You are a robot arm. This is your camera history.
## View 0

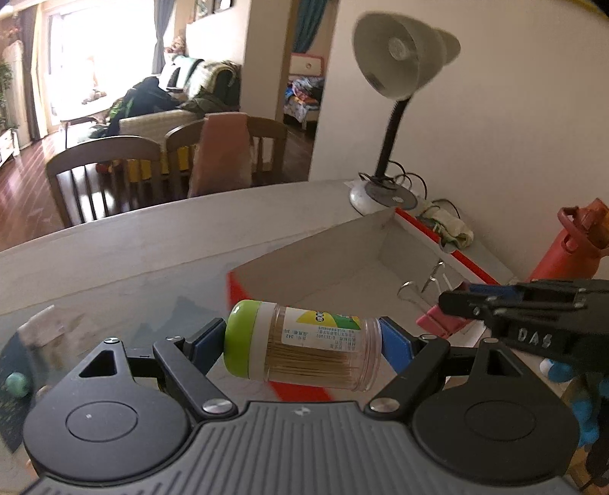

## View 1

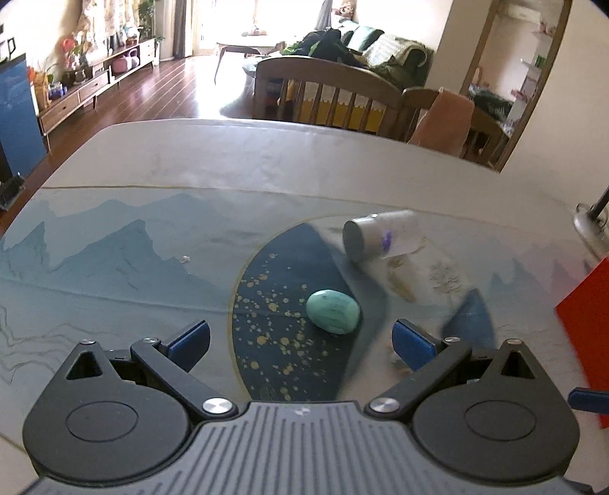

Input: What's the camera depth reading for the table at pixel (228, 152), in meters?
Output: 0.344
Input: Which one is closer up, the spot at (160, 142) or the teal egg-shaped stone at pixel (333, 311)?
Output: teal egg-shaped stone at pixel (333, 311)
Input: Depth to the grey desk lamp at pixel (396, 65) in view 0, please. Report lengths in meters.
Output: 0.351
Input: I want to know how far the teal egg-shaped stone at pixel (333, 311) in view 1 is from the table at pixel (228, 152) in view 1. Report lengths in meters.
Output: 0.253
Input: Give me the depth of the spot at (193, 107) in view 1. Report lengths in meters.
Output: 2.171
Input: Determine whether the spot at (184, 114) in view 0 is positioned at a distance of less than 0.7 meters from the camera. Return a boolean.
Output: false
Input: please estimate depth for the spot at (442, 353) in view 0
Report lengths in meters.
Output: 0.086
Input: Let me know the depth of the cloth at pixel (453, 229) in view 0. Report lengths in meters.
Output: 0.580
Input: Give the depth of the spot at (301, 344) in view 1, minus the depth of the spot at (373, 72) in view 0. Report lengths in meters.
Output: -0.180
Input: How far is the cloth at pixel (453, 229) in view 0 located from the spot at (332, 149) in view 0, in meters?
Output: 0.646
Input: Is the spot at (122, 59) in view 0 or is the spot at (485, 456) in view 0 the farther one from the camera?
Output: spot at (122, 59) in view 0
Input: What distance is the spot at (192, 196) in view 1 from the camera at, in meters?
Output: 0.280
